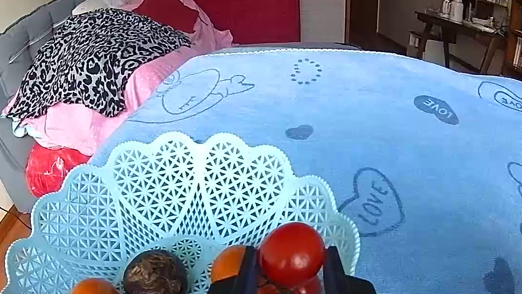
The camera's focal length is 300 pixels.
How wide should I open the fingers to get around the red tomato seen at (x=293, y=250)? Roughly is fine. Don't use digits. Answer: Three centimetres
In this image, which is closer: the dark round fruit seen at (x=156, y=276) or the basket seen at (x=180, y=195)? Answer: The dark round fruit
Distance between the dark round fruit seen at (x=156, y=276) and the basket seen at (x=180, y=195) please
Roughly is fine. Don't use digits. Answer: Eight centimetres
